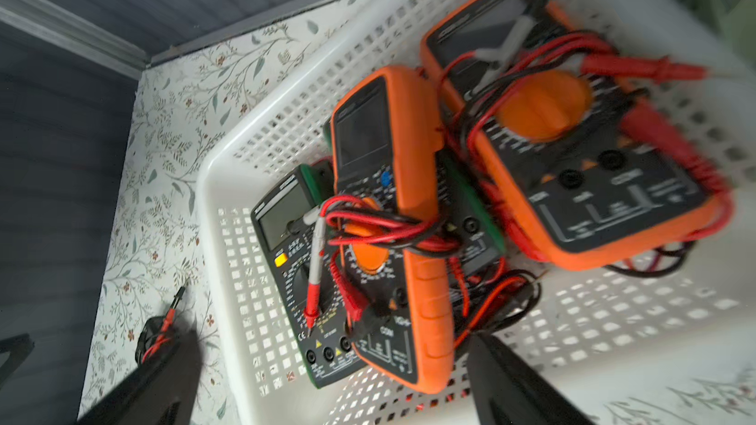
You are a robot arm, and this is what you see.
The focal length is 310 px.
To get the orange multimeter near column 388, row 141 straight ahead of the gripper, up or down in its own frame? up
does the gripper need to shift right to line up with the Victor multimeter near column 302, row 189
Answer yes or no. no
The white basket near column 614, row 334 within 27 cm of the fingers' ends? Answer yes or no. yes
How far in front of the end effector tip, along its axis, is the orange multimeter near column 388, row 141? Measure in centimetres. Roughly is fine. 12
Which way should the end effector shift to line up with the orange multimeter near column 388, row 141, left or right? right
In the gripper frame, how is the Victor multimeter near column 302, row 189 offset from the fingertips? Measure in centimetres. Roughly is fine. left by 4, down by 6, forward by 21
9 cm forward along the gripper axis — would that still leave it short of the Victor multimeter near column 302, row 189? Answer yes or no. yes
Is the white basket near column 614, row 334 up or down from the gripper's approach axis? down
